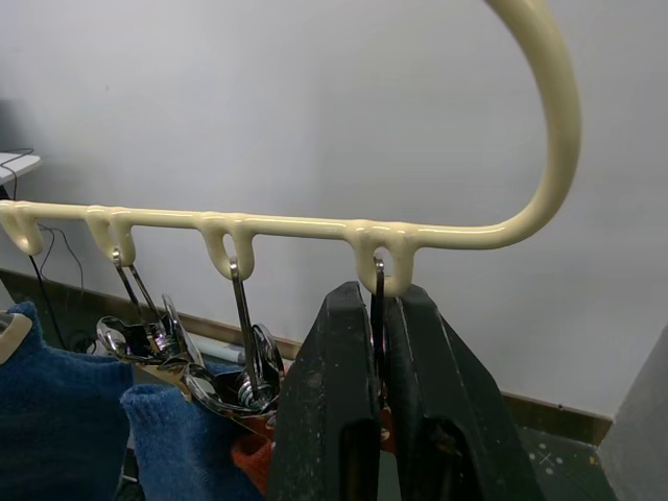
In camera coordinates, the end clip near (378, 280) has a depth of 9.1 centimeters.
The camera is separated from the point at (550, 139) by 6.9 centimeters.
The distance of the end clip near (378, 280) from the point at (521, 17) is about 5.5 centimeters.
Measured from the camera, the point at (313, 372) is 6.9 centimeters away.
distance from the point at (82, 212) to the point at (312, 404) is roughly 9.5 centimeters
